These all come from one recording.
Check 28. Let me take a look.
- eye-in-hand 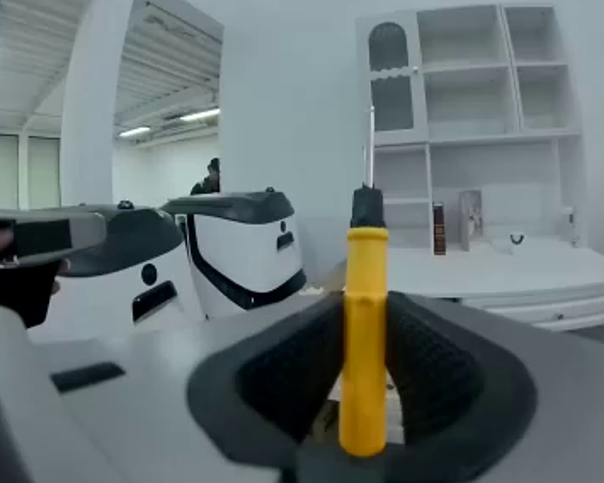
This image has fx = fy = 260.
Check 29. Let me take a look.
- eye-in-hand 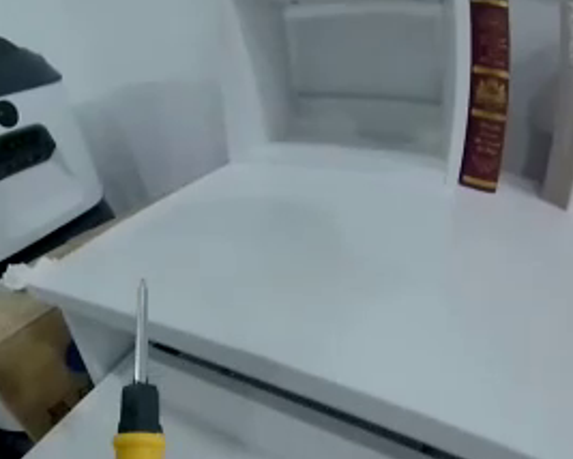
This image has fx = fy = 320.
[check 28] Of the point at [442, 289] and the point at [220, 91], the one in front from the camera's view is the point at [442, 289].
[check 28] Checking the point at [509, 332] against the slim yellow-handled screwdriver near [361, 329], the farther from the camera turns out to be the slim yellow-handled screwdriver near [361, 329].
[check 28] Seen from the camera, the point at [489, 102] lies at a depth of 92 cm.
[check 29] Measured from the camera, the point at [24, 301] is 30 cm away.
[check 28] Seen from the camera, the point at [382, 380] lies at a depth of 11 cm.
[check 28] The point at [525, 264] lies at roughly 76 cm from the camera.
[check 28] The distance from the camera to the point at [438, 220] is 101 cm.
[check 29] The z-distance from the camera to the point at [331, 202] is 34 cm.
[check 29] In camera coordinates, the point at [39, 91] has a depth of 55 cm.
